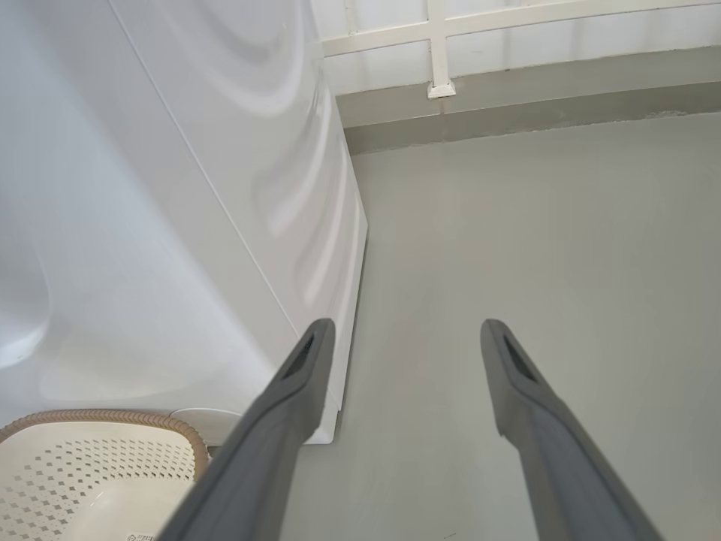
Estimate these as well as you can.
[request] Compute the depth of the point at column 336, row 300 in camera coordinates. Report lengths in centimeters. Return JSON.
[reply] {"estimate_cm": 50.6}
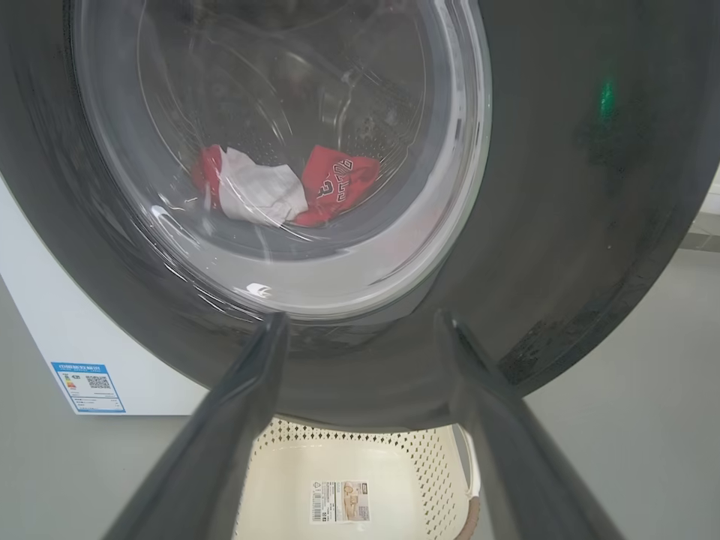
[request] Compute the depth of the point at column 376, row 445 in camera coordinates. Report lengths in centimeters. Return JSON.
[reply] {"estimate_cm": 57.0}
